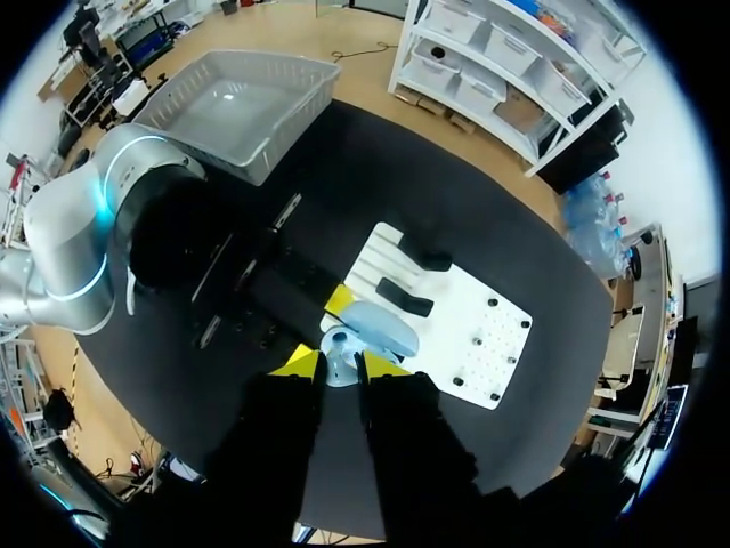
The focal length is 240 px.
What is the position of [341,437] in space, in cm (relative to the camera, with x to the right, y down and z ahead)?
(-1.2, 22.3, 25.6)

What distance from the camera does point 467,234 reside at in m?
0.325

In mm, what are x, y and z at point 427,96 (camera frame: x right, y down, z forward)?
(517, -1150, 1274)

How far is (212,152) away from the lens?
244 mm

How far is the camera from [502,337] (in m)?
0.293

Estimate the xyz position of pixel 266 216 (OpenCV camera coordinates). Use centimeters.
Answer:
(-11.3, -6.7, 30.6)

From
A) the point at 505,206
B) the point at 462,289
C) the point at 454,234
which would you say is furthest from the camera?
the point at 505,206

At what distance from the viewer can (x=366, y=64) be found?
1394 mm

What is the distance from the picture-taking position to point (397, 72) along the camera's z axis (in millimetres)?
1155

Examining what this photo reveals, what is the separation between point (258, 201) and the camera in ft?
1.012

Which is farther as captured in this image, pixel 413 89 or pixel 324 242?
pixel 413 89

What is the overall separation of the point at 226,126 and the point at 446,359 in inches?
20.21

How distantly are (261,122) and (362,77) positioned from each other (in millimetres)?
1529

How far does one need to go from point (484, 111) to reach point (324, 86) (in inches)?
54.58

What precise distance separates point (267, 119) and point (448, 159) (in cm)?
31.8

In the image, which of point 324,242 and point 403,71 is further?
point 403,71

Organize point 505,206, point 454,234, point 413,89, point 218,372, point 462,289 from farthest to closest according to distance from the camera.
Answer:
1. point 413,89
2. point 505,206
3. point 454,234
4. point 462,289
5. point 218,372

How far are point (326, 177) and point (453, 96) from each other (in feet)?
4.749

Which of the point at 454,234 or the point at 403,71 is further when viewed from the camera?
the point at 403,71

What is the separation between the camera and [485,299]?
11.90 inches

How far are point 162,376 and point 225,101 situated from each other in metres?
0.502

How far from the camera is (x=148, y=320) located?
256 millimetres

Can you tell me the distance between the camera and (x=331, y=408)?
26.4 cm
